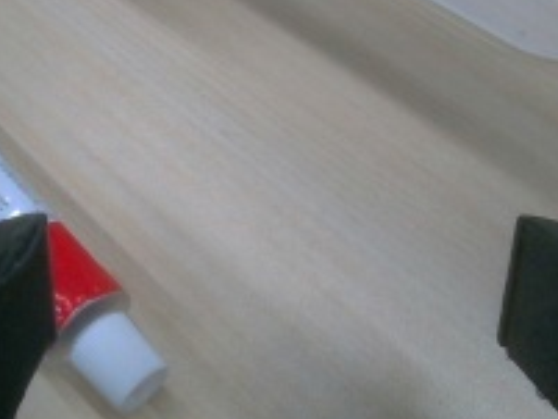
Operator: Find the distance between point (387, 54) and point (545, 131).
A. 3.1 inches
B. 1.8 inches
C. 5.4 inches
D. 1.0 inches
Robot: B. 1.8 inches
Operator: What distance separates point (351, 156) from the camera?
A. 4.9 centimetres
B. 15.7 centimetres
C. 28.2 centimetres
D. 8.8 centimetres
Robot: B. 15.7 centimetres
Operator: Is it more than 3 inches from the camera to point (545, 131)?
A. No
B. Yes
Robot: B. Yes
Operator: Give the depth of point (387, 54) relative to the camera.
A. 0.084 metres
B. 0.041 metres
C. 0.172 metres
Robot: C. 0.172 metres
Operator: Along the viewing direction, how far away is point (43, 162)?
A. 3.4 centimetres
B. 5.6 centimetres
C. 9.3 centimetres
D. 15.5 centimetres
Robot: D. 15.5 centimetres
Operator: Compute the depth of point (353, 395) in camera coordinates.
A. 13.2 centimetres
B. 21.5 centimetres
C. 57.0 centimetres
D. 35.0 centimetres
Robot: A. 13.2 centimetres
